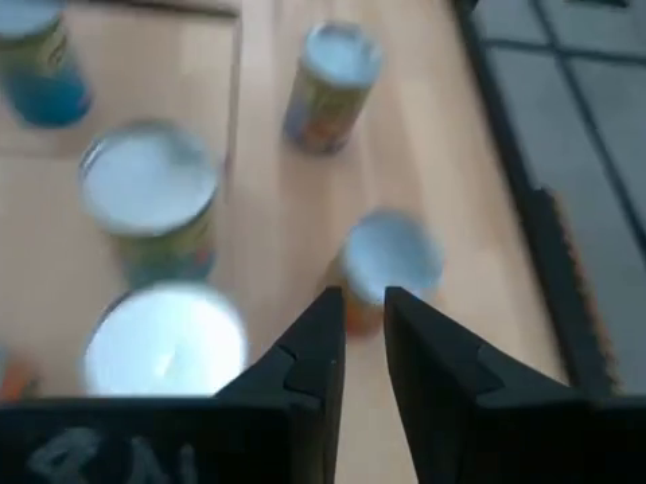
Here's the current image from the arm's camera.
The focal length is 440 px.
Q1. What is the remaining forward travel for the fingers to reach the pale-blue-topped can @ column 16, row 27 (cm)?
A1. Still 23.4 cm.

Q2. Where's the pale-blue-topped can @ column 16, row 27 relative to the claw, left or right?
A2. Left.

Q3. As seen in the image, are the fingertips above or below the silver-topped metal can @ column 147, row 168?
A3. The fingertips appear below the silver-topped metal can @ column 147, row 168 in the image.

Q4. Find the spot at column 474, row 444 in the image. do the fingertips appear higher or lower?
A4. In the image, the fingertips appear higher than the spot at column 474, row 444.

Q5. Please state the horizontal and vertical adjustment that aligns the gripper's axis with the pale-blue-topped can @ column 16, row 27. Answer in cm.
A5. It's 22.1 cm left and 8.8 cm up in the gripper's frame.

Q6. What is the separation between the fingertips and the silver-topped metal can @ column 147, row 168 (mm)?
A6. It measures 164 mm.

